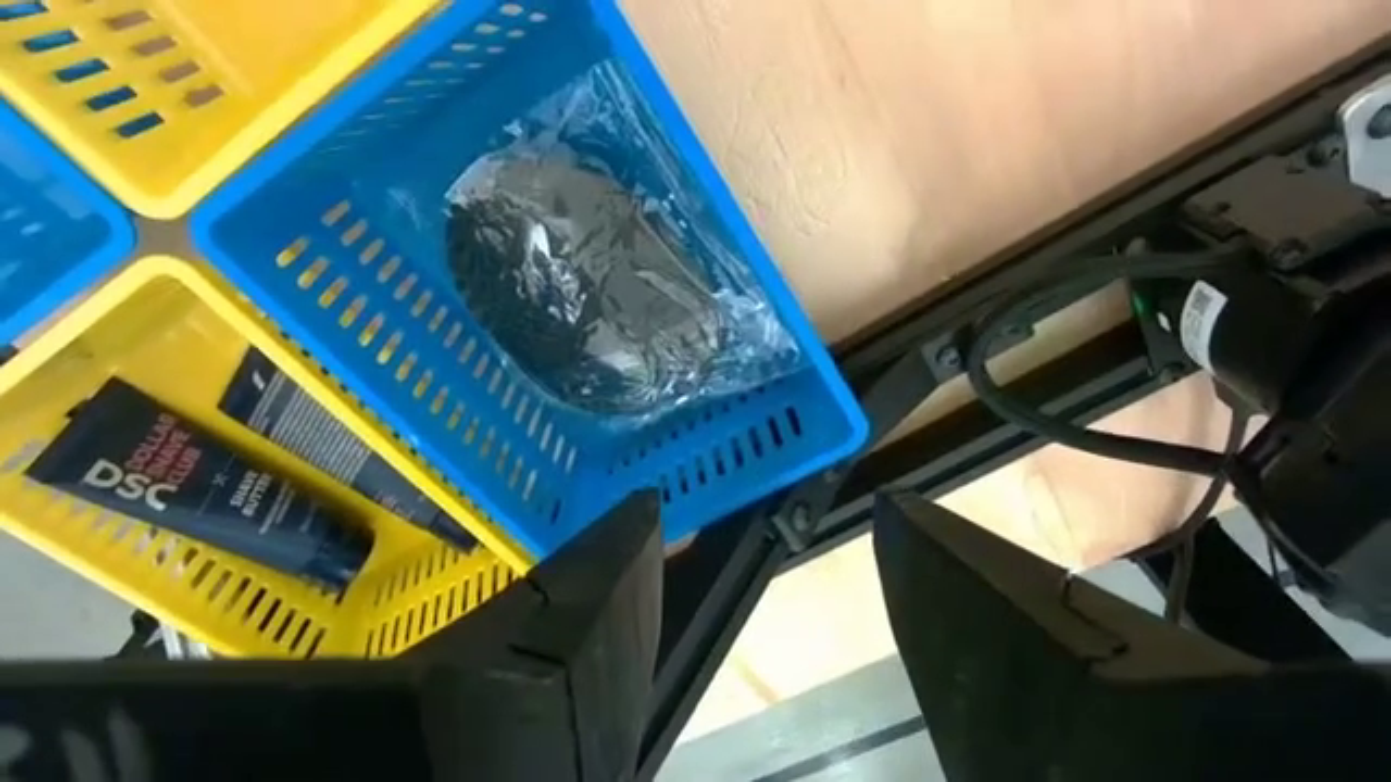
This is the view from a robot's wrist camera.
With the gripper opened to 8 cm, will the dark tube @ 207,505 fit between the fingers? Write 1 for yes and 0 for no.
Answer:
1
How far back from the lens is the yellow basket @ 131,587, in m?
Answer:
0.225 m
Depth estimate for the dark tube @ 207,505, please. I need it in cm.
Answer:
23.8 cm
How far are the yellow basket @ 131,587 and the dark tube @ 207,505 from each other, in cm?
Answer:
3.2 cm
